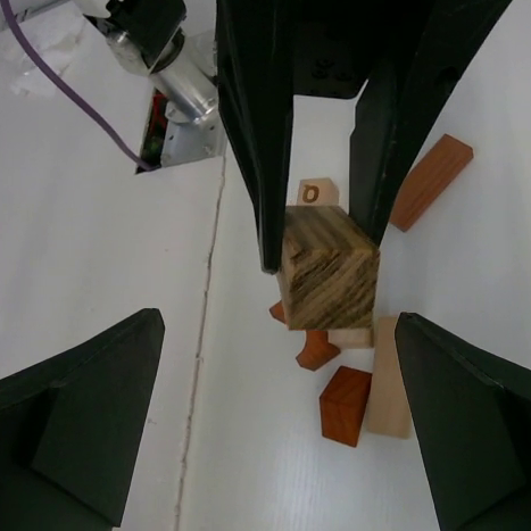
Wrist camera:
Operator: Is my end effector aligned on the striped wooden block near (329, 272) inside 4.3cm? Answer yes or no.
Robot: Yes.
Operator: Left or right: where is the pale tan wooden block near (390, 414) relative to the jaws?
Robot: right
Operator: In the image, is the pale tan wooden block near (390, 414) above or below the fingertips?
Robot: Below.
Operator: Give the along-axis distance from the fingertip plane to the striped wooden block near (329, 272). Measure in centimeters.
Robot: 1.2
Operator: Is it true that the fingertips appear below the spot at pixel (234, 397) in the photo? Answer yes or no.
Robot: No.
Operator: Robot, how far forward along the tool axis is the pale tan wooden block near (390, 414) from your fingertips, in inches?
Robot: 2.0
